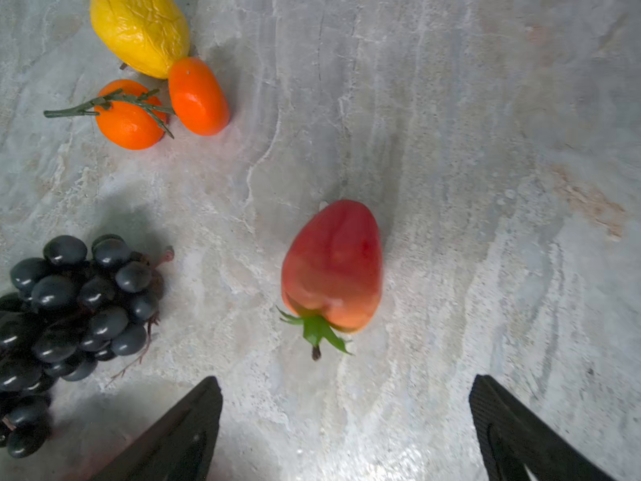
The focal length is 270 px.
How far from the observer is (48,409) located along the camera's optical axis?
0.216m

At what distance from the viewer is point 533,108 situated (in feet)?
0.551

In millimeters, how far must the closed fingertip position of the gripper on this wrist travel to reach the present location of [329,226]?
78

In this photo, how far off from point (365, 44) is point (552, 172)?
15.2cm

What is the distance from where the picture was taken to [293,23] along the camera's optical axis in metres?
0.205

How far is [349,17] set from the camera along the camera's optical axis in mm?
197

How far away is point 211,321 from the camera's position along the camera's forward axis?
0.198 metres

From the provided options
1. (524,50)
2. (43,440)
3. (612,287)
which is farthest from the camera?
(43,440)

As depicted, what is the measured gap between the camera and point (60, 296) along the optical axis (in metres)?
0.162

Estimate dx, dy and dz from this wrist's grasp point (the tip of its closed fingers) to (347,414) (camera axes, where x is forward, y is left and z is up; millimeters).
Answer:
(81, -10, -56)

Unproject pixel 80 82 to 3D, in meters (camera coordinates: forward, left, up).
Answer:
(0.235, 0.194, 0.120)

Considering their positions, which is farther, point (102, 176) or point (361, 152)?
point (102, 176)

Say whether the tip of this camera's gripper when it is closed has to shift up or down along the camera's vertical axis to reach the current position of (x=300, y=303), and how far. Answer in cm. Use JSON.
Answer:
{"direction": "up", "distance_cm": 2.0}

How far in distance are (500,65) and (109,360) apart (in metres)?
0.323

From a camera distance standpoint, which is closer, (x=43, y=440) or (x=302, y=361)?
(x=302, y=361)

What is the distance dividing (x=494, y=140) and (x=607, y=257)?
0.097m

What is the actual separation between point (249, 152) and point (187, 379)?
15.7 centimetres

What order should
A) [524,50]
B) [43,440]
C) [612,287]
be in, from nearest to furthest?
[612,287], [524,50], [43,440]

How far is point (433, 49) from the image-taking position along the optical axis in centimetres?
18.4

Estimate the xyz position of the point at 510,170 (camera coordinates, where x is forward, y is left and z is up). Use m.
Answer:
(0.168, -0.126, 0.043)

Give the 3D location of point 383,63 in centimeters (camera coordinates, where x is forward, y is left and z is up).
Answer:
(18.9, -4.6, 11.8)

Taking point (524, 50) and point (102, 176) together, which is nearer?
point (524, 50)

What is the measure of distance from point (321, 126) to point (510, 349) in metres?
0.186

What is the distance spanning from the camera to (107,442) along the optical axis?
0.205 metres

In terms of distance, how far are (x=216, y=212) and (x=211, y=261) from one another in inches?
1.34

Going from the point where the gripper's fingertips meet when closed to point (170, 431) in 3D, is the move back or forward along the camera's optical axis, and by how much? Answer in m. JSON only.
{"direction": "back", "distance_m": 0.020}

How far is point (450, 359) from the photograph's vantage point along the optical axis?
167 mm
